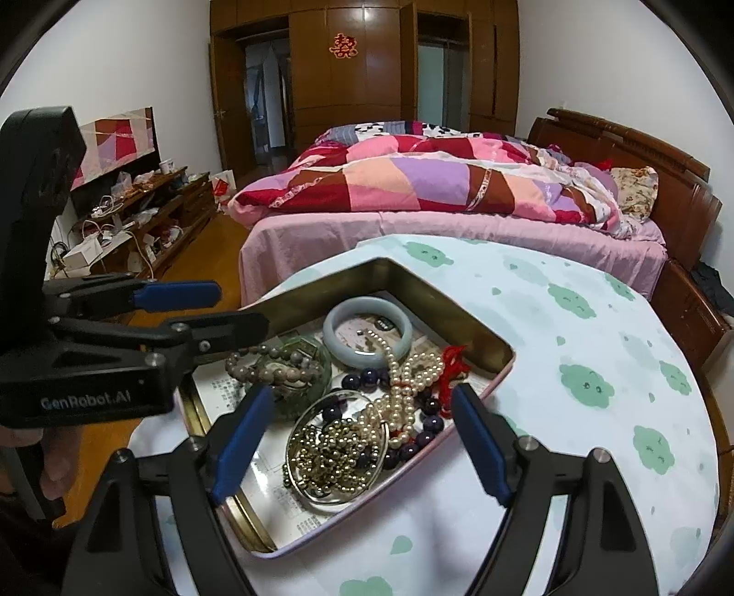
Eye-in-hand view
Depth-wise, pixel <519, 155> exceeds pixel <278, 492> by 90.0 cm.
A string stretched from pixel <389, 462> to pixel <261, 124> would measure 473.0 cm.
Pixel <536, 172> has a depth from the camera of 93.5 cm.
The actual distance between pixel <278, 492> and pixel <519, 155> is close to 150.4 cm.
Pixel <389, 462> is at a depth of 14.2 cm.
Between pixel <234, 122> and pixel <506, 312>, the lens is nearest to pixel <506, 312>.
